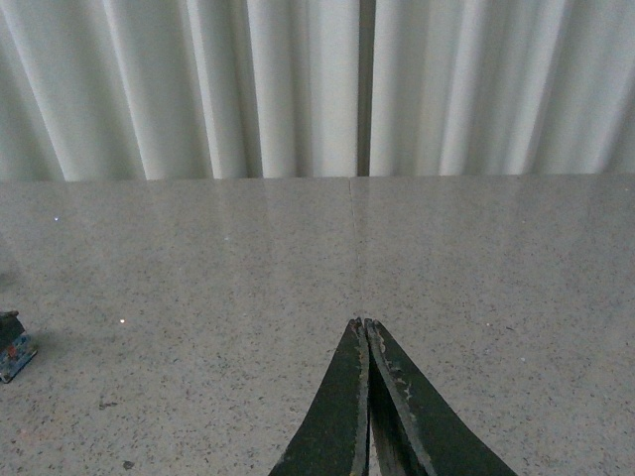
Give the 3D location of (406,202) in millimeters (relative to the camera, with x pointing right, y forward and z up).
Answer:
(124, 558, 56)

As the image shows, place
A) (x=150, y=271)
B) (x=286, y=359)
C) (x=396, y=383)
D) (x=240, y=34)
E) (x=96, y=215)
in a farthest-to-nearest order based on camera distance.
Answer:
(x=240, y=34) → (x=96, y=215) → (x=150, y=271) → (x=286, y=359) → (x=396, y=383)

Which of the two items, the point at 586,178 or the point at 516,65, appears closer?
the point at 516,65

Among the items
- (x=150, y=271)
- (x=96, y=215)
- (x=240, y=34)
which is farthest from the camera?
(x=240, y=34)

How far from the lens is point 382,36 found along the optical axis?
0.56 metres

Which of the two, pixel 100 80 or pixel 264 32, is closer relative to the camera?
pixel 264 32

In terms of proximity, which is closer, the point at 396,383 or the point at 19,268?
the point at 396,383

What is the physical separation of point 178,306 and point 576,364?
341mm

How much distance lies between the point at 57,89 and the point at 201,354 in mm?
518

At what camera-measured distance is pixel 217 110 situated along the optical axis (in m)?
0.61

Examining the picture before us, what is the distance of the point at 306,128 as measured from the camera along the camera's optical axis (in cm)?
65.3

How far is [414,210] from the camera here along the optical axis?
53.6 centimetres

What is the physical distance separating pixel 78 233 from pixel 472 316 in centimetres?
47.2

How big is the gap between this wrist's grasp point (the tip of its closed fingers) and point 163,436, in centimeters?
22.0

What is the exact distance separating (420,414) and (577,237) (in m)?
0.50

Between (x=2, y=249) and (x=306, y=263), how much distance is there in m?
0.37

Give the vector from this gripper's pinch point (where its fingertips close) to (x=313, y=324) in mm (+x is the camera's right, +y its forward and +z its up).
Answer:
(-12, 248, -50)

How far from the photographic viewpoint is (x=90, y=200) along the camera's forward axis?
0.58 m

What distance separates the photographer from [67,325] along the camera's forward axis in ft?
1.15

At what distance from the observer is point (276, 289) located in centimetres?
39.2

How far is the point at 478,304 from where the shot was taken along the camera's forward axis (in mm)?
366

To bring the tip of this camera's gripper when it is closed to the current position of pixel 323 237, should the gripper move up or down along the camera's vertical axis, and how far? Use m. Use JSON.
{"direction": "up", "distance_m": 0.029}

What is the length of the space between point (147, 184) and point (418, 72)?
0.46 metres

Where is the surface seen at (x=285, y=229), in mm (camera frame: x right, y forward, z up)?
(-41, 497, 16)

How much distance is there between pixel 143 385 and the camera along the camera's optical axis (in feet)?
0.97

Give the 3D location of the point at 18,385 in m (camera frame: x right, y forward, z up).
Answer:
(-0.227, 0.297, -0.108)

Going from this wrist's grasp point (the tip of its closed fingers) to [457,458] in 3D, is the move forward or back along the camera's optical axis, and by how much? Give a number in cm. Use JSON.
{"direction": "back", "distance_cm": 4.2}
